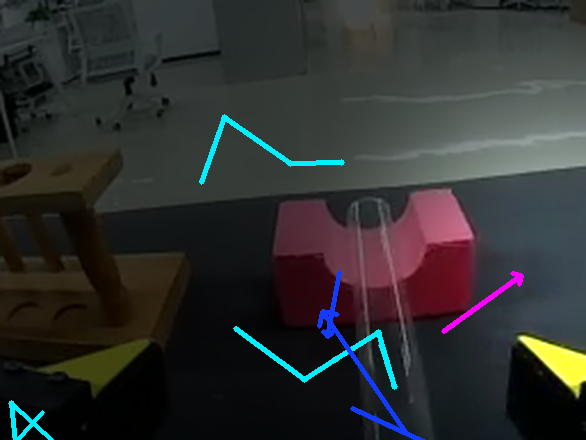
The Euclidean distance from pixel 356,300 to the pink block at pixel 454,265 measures 1.6 inches.
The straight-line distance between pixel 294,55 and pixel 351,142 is 59.8 inches.
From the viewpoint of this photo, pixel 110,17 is 114.4 inches away.
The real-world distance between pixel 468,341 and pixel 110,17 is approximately 131.6 inches.
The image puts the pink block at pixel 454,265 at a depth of 7.2 inches.
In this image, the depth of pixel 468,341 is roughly 7.1 inches.
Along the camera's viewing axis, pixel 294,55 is 144.4 inches out.
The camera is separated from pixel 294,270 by 7.4 inches.
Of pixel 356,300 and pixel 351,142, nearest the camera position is pixel 356,300.
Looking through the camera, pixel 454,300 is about 7.5 inches away.
